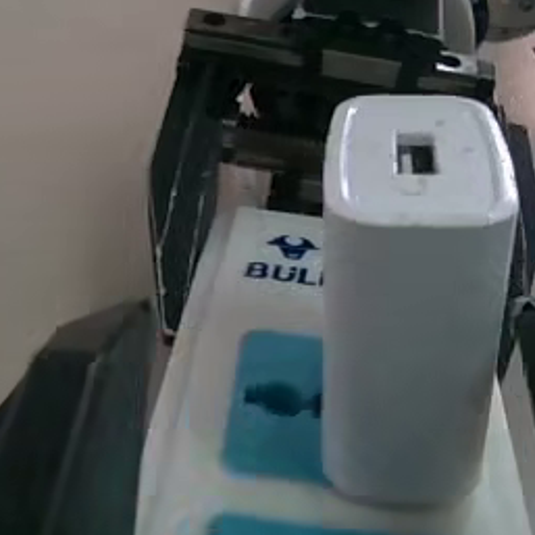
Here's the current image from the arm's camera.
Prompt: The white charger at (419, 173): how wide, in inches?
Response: Roughly 0.8 in.

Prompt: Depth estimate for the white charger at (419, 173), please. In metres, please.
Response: Roughly 0.096 m.

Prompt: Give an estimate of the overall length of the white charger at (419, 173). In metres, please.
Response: Roughly 0.054 m.

